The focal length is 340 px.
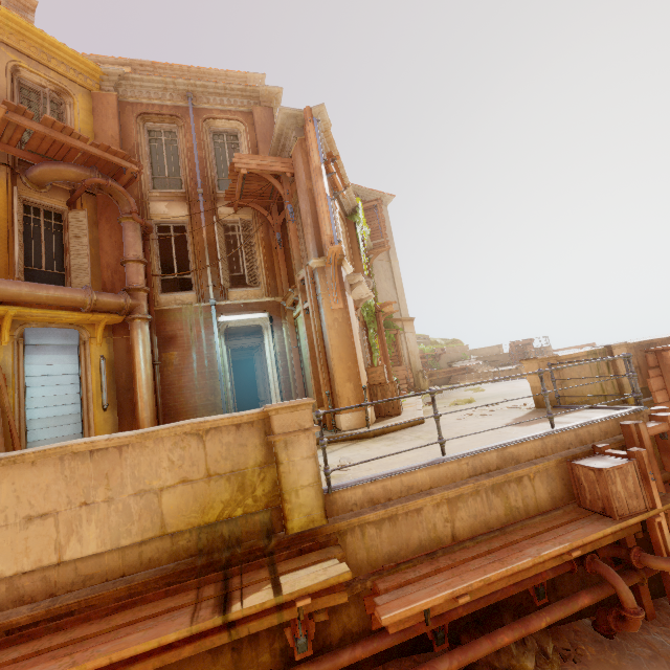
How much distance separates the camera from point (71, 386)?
9.39 metres

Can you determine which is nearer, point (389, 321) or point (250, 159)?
point (250, 159)

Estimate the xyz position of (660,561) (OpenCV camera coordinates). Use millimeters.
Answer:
(4192, 2923, 4320)

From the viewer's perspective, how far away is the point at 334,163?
11188 mm

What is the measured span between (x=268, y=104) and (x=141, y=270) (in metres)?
8.49

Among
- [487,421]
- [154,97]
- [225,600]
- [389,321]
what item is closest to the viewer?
[225,600]

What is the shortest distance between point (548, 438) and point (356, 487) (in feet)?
10.5

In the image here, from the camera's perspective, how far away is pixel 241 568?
12.0 feet

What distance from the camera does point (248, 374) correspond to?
18.9 meters

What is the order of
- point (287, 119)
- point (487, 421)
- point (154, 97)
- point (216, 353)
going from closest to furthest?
1. point (487, 421)
2. point (287, 119)
3. point (216, 353)
4. point (154, 97)

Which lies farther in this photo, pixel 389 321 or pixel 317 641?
pixel 389 321

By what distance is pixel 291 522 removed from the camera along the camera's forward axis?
3.90m

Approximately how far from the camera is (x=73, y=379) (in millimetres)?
9469

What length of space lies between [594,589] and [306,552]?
389 cm

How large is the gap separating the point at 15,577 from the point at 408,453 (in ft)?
16.0

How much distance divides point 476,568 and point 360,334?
344 inches

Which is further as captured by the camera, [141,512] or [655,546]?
[655,546]

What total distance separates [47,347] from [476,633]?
446 inches

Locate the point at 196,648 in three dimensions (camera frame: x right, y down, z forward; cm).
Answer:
(-131, 296, 316)

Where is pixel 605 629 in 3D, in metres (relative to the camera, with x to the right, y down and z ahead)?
(3.58, 3.90, 4.43)

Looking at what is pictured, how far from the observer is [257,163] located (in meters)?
10.1

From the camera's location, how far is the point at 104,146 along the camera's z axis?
948cm

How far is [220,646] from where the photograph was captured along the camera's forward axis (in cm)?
349
